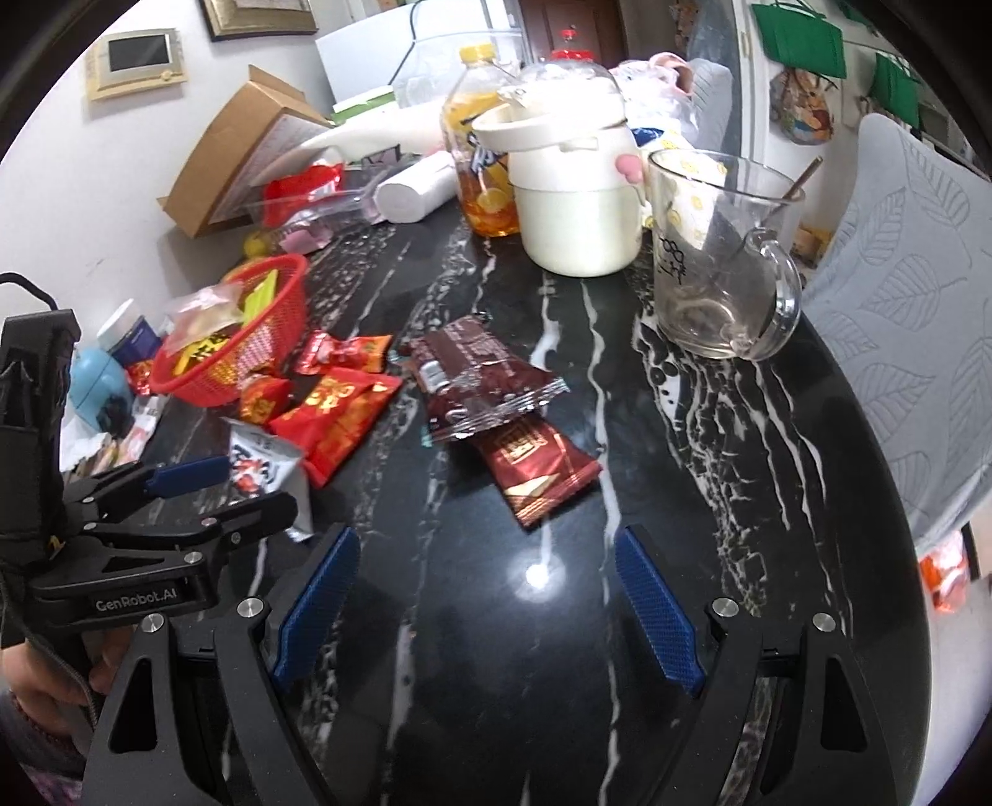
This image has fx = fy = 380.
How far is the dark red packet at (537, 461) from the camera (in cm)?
17.0
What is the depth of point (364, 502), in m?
0.187
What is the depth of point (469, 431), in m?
0.170
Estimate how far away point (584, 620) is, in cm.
13.3
